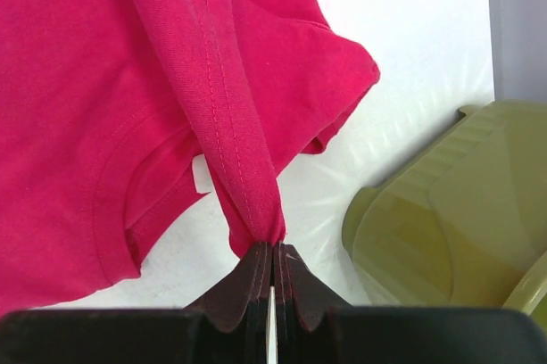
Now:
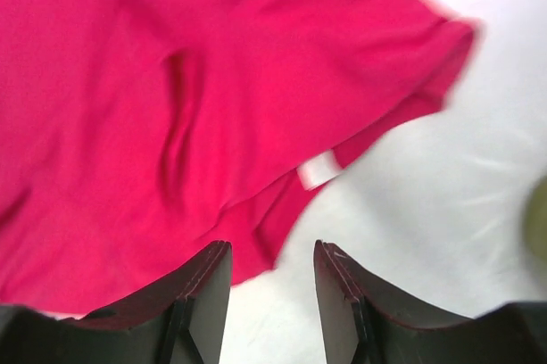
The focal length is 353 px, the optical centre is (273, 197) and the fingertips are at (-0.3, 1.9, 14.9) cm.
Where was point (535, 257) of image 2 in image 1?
[345, 250]
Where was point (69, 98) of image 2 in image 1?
out of view
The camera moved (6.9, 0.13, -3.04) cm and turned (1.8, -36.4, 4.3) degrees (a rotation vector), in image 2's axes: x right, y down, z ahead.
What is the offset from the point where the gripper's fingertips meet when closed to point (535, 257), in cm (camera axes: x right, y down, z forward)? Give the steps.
In image 1: (345, 250)
Lens distortion: small
Without the rotation = (345, 250) rotated by (-1.8, 36.4, -4.3) degrees = (673, 270)
Shift in x = 673 - 535 = 138 px
Pixels from centre = 673 - 273 = 400 px
Depth = (focal length × move right - pixels from centre × move ahead) / shift = (353 × 6.9 - 400 × (-3.04)) / 138 = (2435.7 - (-1216)) / 138 = 3651.7 / 138 = 26.5 cm
Right of the camera ≈ 20.0 cm
Down from the camera ≈ 4.6 cm
Offset = (right, down, depth) - fingertips = (20.0, 4.6, 26.5) - (-0.3, 1.9, 14.9) = (20.3, 2.7, 11.6) cm
Between the fingers? no
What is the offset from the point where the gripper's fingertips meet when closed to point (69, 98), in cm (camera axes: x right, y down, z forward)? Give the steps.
In image 1: out of view, so can't triangulate
Estimated depth ≈ 27.1 cm
Right of the camera ≈ -16.0 cm
Down from the camera ≈ -7.7 cm
Offset = (right, down, depth) - fingertips = (-16.0, -7.7, 27.1) - (-0.3, 1.9, 14.9) = (-15.7, -9.6, 12.2) cm
Between the fingers? no
